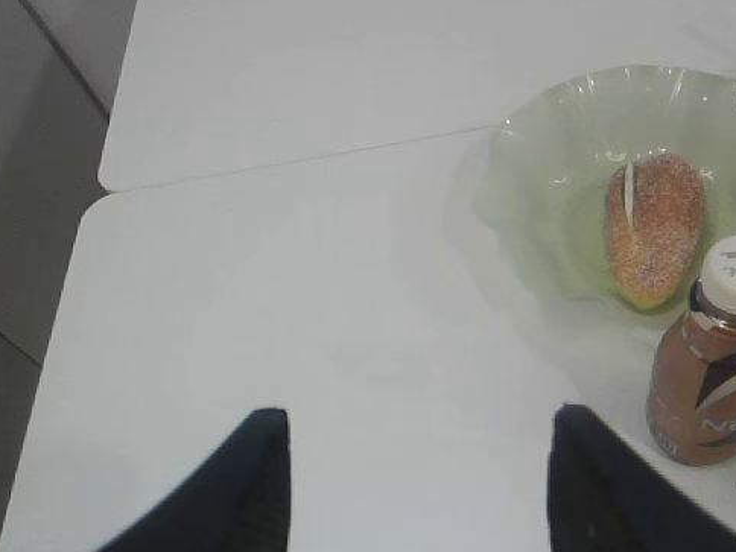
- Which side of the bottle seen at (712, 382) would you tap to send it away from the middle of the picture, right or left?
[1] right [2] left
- [2] left
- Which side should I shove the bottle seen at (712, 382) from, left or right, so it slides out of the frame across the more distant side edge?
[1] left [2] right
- [2] right
